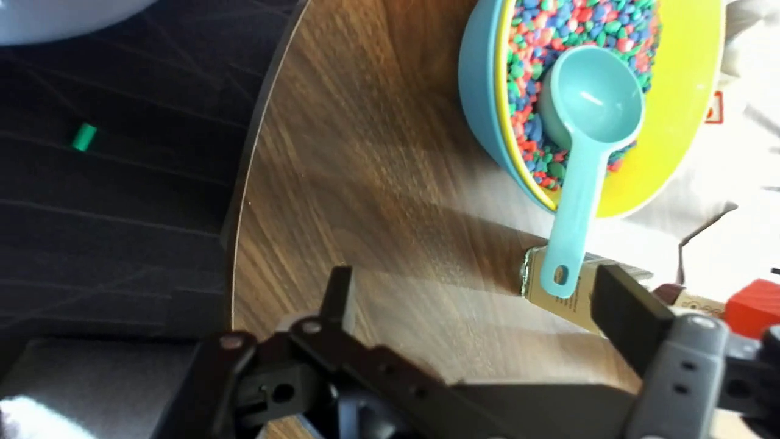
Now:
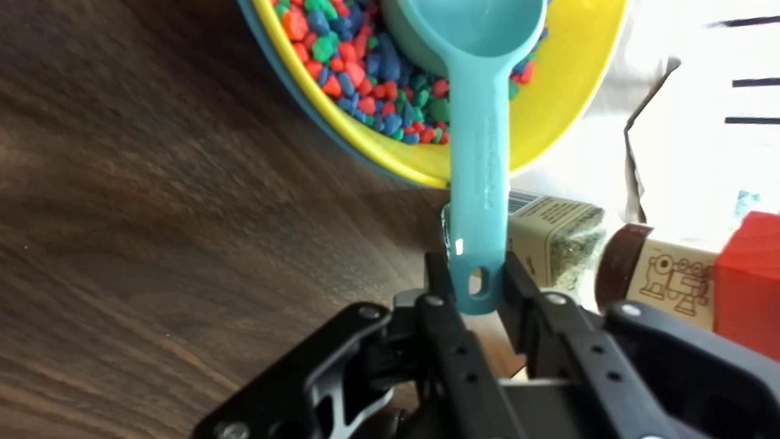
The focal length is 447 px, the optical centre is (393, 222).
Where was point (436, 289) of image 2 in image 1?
on the gripper
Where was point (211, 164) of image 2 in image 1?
[404, 163]
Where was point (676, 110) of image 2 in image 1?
[728, 246]
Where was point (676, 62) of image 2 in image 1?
[733, 206]
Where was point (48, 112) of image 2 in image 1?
[343, 106]
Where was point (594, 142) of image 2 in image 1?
[652, 246]
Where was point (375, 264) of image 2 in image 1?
[472, 272]
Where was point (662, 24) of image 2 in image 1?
[724, 171]
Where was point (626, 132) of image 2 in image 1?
[681, 246]
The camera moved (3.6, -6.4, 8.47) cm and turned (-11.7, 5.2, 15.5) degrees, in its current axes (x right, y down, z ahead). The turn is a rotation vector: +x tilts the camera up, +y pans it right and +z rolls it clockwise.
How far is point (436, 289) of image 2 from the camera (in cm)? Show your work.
Same point in image 1: it moves with the camera, so can't triangulate
Depth by eye ≈ 13.7 cm
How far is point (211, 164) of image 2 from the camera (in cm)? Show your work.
Same point in image 1: (404, 163)
Lens distortion: small
Without the rotation = (404, 163) rotated by (11.7, -5.2, -15.5) degrees = (333, 72)
Shift in x = 333 - 211 = 122 px
Pixels from centre = 333 - 393 = -60 px
Depth = (focal length * move right - pixels from centre * move ahead) / shift = (447 * 3.6 - (-60) * 8.47) / 122 = (1609.2 - (-508.2)) / 122 = 2117.4 / 122 = 17.4 cm
